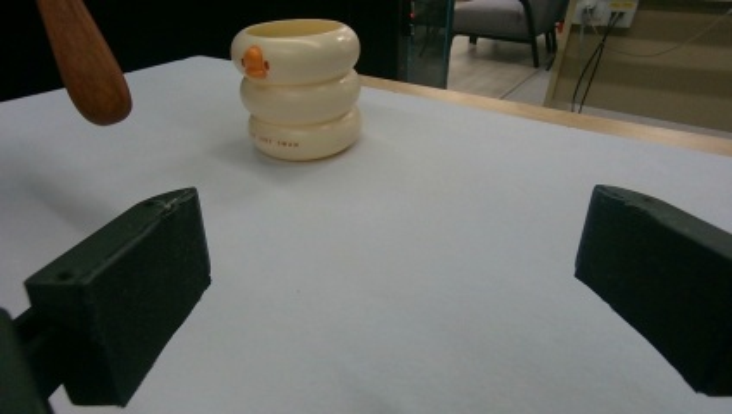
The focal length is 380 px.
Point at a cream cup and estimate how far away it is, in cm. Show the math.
Pixel: (301, 50)
Endpoints: (232, 51), (358, 51)
Size in the image = 358 - 232 = 126 px
Physical size ~ 9.7 cm
Distance from the camera = focal length * physical size / size in the image = 380 * 9.7 / 126 = 29.3 cm
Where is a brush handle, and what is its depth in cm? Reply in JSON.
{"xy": [92, 76], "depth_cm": 20.0}
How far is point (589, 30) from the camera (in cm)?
126.6
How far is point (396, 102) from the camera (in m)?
0.444
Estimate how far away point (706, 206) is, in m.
0.256
